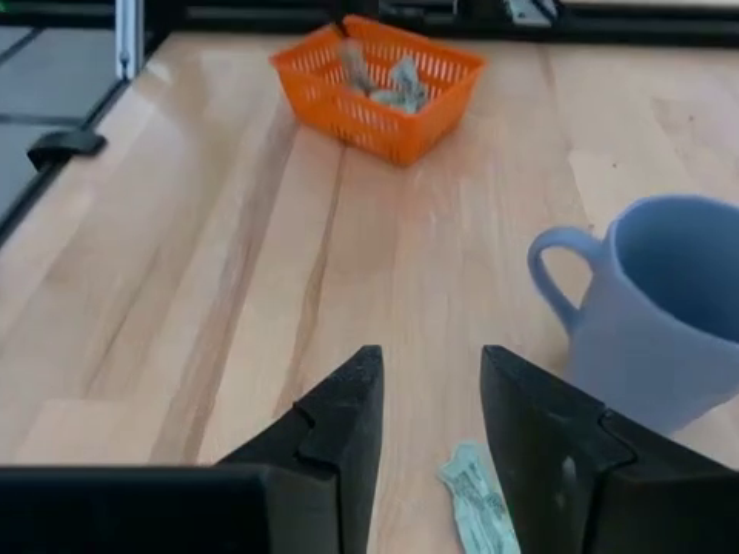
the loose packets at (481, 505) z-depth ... 22.9 cm.
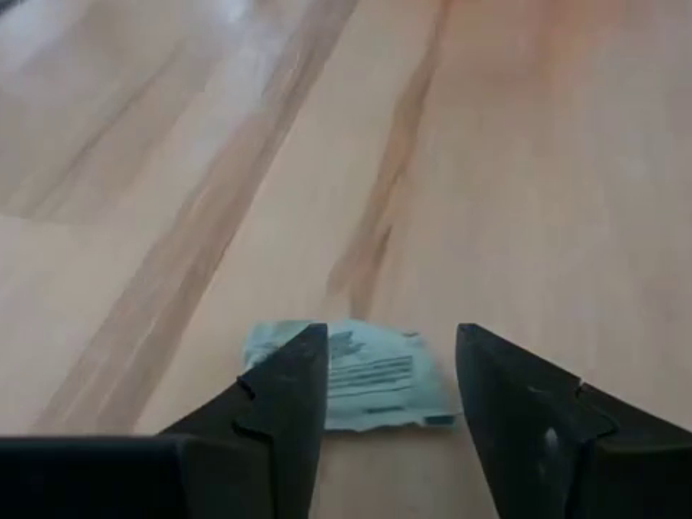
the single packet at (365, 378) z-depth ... 11.3 cm.
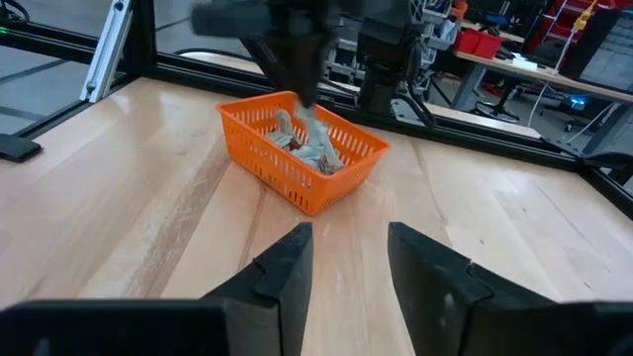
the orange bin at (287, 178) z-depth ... 29.1 cm.
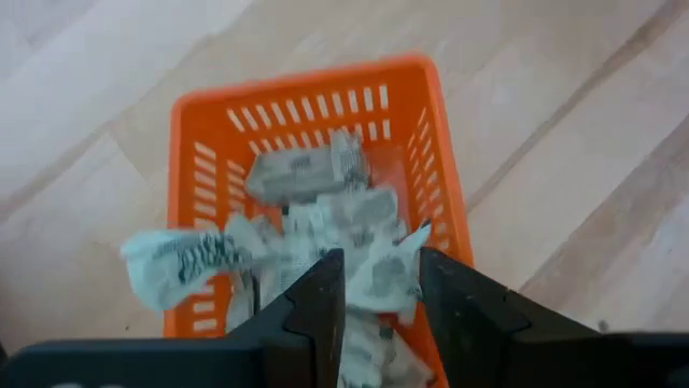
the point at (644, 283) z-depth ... 16.0 cm.
